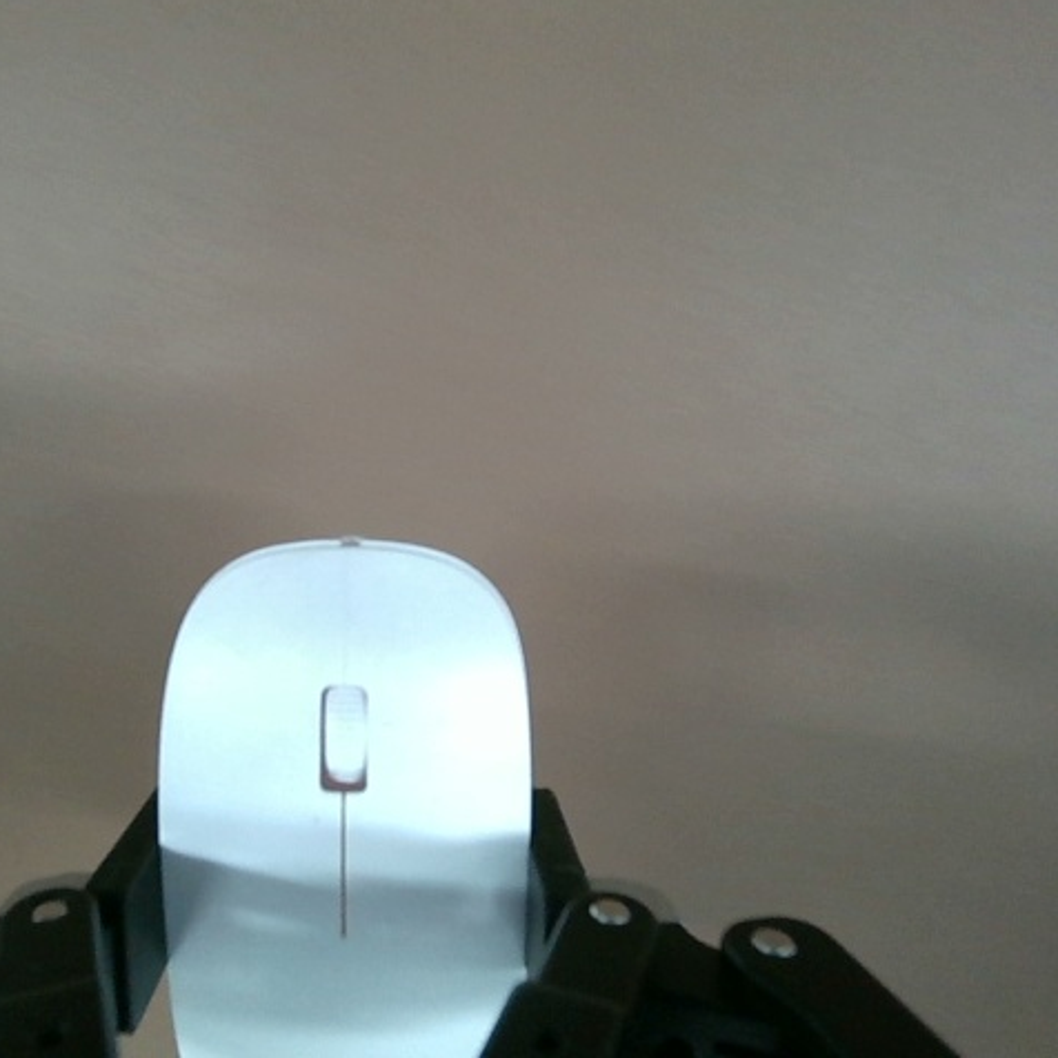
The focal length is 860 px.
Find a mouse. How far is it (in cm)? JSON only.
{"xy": [347, 770], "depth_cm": 13.6}
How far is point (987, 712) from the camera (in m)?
0.26
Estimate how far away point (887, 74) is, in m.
0.23
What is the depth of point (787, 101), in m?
0.24
